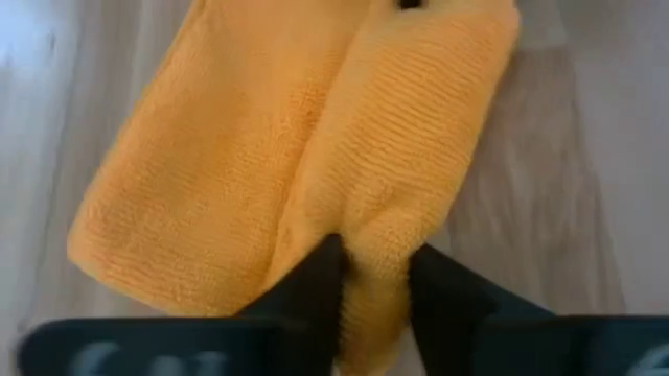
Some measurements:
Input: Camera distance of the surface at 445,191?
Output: 9.6cm
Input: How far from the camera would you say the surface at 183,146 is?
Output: 11.8cm
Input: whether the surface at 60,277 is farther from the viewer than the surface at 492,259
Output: Yep
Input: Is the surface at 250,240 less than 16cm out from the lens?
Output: Yep
